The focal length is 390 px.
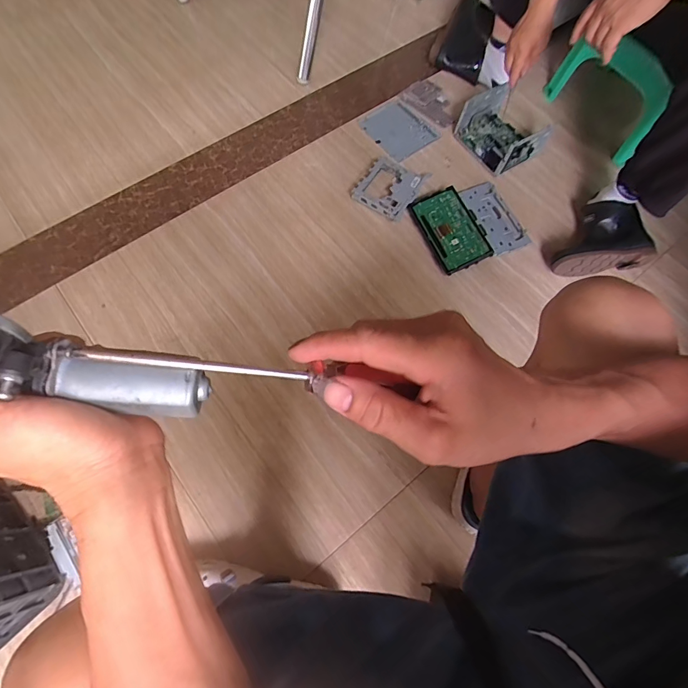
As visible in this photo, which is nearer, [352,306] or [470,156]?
[352,306]

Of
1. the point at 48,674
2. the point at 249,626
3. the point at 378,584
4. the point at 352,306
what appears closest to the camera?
the point at 48,674

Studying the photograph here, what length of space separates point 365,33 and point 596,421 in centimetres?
142.6

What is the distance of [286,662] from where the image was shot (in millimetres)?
318

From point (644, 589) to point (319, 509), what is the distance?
495 millimetres

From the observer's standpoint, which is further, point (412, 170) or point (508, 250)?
point (412, 170)

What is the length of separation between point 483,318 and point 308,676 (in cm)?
69.6

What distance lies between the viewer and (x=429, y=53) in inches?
40.53

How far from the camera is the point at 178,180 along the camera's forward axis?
951mm

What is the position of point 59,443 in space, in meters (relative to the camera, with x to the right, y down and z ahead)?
(-0.130, 0.045, 0.180)

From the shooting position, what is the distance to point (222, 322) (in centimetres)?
83.3

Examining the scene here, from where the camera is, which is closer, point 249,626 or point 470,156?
point 249,626

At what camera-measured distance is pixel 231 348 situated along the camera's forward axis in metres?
0.81

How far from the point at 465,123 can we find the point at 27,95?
1138mm

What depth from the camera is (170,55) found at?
1.10m

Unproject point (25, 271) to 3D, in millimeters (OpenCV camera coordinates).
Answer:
(-697, -159, 860)

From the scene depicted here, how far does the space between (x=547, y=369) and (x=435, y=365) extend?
28.4 centimetres

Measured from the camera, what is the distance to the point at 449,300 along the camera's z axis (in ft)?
2.80

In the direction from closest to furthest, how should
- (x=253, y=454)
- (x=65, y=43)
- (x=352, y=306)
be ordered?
(x=253, y=454) → (x=352, y=306) → (x=65, y=43)

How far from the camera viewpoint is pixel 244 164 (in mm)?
977

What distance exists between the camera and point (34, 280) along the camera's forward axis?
2.800 feet

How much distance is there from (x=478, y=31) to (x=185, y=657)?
1.30 meters

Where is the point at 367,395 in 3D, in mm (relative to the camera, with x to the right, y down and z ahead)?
(12, 27, 203)
